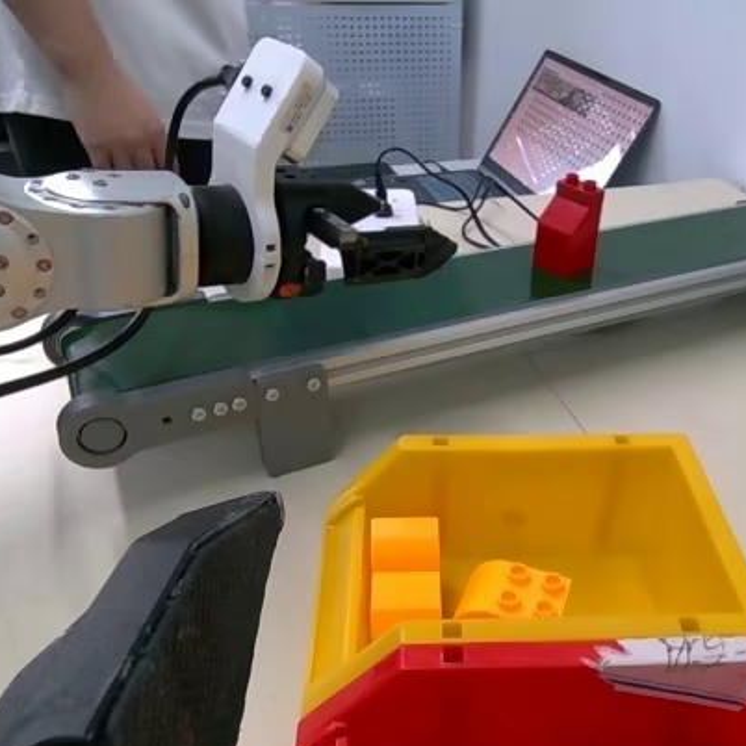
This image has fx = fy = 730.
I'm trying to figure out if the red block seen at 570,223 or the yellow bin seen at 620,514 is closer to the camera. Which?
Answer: The yellow bin.
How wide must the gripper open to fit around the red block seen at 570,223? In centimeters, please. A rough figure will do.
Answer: 4 cm.
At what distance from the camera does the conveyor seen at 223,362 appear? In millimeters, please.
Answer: 395 mm.
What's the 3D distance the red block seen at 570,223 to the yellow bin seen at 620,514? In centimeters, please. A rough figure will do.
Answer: 22 cm.
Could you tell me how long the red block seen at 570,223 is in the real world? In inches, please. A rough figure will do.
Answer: 3 in.
